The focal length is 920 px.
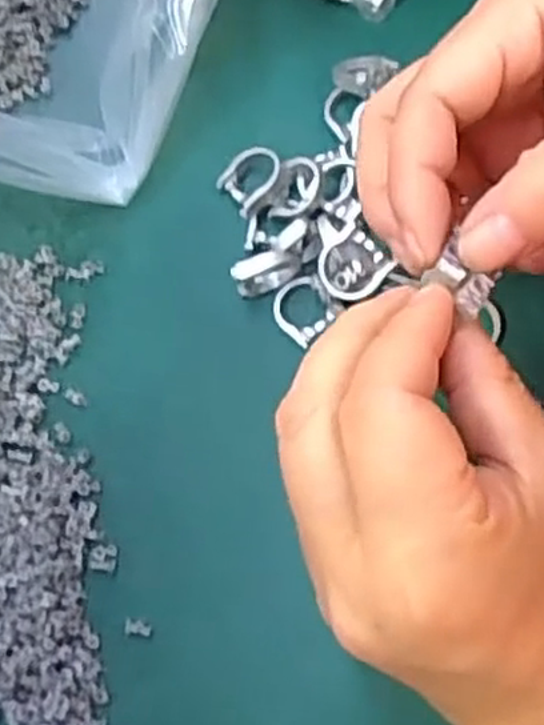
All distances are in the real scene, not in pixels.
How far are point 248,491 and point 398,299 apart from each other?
0.131 meters

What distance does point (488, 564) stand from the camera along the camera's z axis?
18.1 cm

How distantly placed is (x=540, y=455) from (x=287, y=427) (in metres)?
0.058

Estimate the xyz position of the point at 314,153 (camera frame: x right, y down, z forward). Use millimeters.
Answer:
(16, -80, 347)

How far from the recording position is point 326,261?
313 millimetres

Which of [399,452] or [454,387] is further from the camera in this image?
[454,387]

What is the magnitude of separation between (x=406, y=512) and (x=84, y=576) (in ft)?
0.539

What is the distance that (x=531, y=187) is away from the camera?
213 millimetres

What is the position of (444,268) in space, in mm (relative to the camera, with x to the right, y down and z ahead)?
(42, -23, 222)

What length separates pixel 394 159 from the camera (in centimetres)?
22.8

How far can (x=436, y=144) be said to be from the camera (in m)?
0.226

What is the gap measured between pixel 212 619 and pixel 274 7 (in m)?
0.238

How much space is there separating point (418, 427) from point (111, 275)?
189 millimetres

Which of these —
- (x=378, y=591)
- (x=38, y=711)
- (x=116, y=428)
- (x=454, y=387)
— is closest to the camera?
(x=378, y=591)

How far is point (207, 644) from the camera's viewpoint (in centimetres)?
31.1

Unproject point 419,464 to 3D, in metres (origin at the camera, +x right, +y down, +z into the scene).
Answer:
(0.030, 0.020, 0.184)

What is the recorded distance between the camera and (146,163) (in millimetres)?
342

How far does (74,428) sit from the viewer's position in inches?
13.01

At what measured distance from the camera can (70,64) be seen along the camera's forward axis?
0.375m

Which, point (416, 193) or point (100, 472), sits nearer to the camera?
point (416, 193)

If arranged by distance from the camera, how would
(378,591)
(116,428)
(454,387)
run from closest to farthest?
(378,591) < (454,387) < (116,428)

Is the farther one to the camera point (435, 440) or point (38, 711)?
point (38, 711)

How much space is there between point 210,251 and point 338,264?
0.058 m
